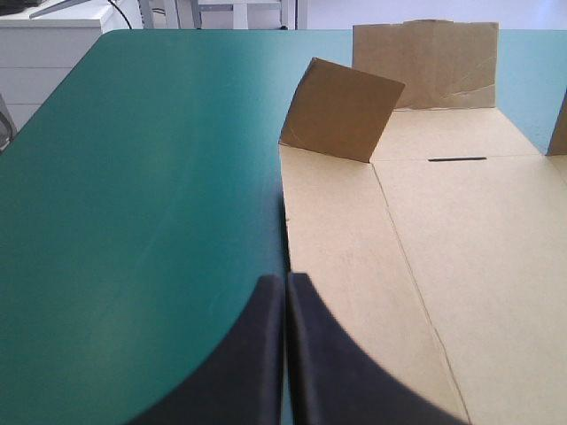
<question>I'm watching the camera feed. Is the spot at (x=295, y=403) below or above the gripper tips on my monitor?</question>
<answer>below</answer>
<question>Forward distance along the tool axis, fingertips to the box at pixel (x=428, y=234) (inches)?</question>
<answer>8.9</answer>
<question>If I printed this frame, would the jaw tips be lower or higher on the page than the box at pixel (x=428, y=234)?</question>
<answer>lower</answer>
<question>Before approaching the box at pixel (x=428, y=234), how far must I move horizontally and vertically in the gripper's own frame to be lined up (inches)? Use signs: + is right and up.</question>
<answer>4.9, -3.6</answer>
